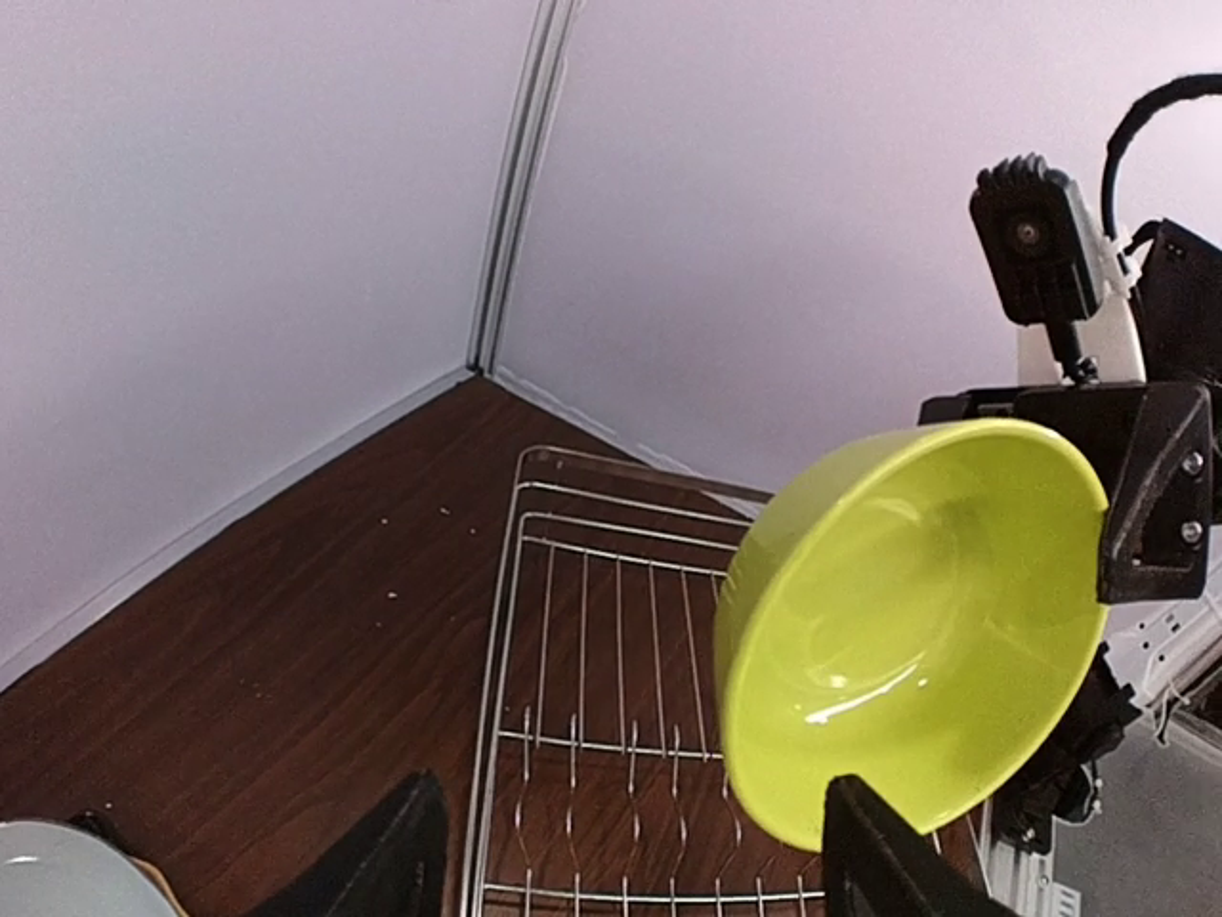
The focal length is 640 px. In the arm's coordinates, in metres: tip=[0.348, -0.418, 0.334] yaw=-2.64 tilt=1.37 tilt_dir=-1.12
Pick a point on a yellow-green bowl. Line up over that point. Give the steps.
Yellow-green bowl: at (909, 612)
Where the gripper would land: below the image
Offset right in the image: about 0.083 m
Offset up in the image: about 0.070 m
Image right, in the arm's axes = (cos(yaw), sin(yaw)) = (cos(-2.64), sin(-2.64)) = (-0.877, -0.481)
Image up, in the arm's axes = (-sin(yaw), cos(yaw)) = (0.481, -0.877)
Move = offset right * image right + offset up * image up = 0.083 * (-0.877, -0.481) + 0.070 * (0.481, -0.877) = (-0.039, -0.101) m
Goal = tip + move = (0.348, -0.418) + (-0.039, -0.101) = (0.309, -0.519) m
Length of the move = sqrt((-0.039)^2 + (-0.101)^2) = 0.108 m
Already lined up (within 0.02 m)? 0.108 >= 0.02, so no
